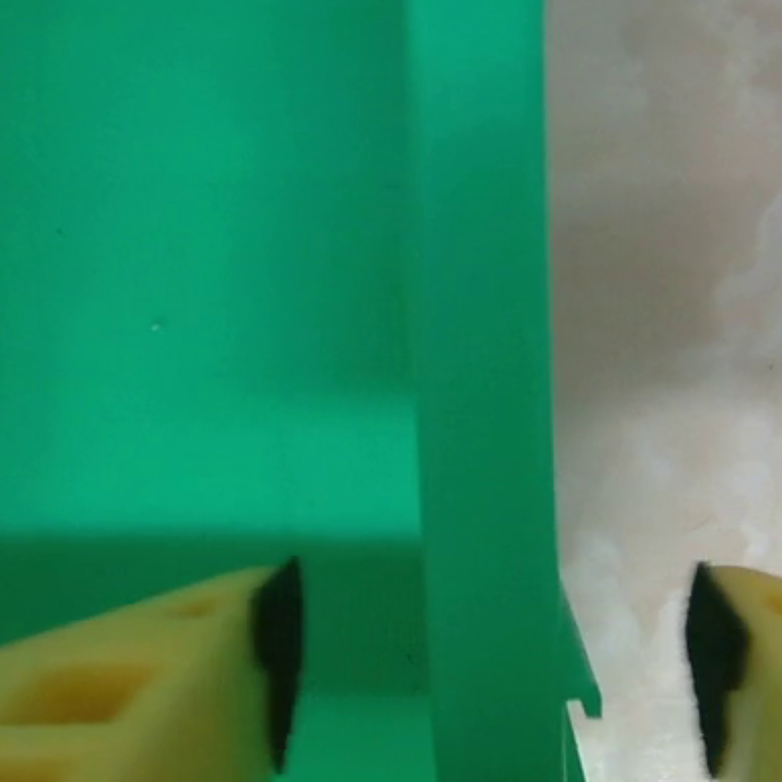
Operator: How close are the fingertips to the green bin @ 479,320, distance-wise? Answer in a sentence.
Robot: The green bin @ 479,320 sits 5.0 centimeters from the gripper's fingertips.
